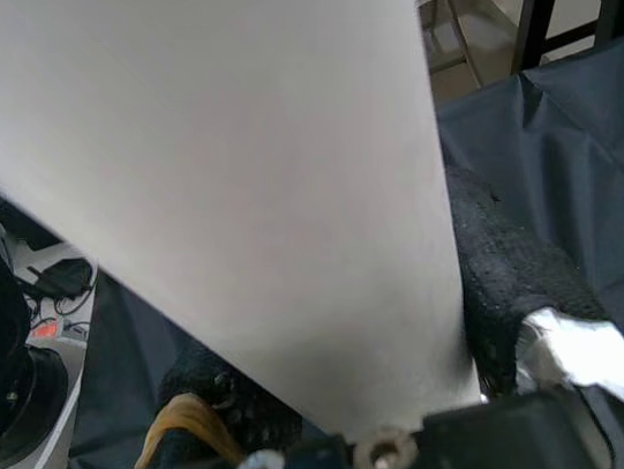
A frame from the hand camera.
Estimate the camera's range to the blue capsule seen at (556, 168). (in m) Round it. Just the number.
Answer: Blue capsule not found
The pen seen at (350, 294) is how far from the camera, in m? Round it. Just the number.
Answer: Not in frame
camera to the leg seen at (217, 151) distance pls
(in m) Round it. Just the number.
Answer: 0.05
